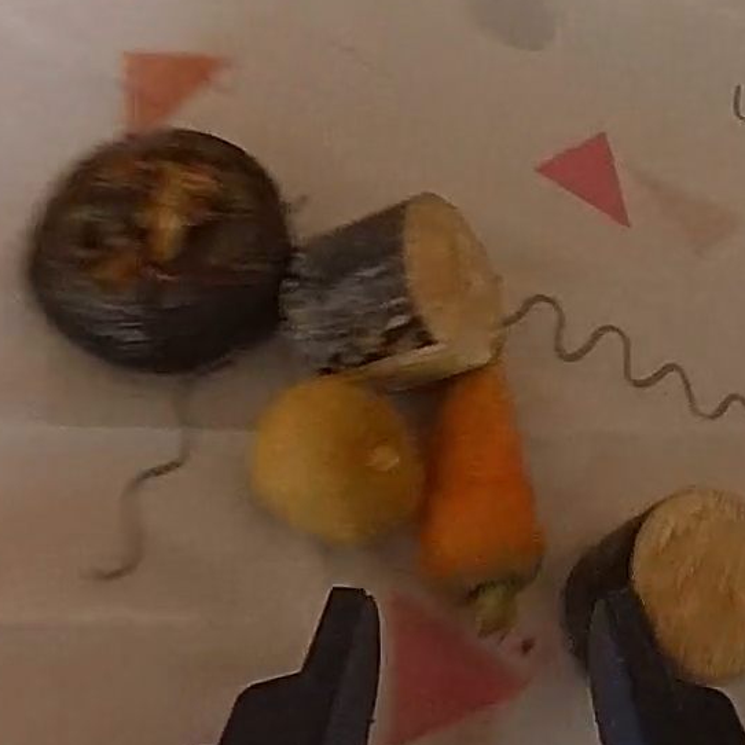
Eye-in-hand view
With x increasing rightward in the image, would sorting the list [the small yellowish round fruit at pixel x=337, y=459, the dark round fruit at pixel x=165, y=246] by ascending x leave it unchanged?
No

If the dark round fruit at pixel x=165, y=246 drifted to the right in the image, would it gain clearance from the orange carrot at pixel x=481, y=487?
No

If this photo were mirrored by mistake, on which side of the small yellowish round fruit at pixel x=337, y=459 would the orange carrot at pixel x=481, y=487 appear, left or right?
Left

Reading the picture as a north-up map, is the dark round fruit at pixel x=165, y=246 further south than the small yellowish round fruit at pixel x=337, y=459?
No

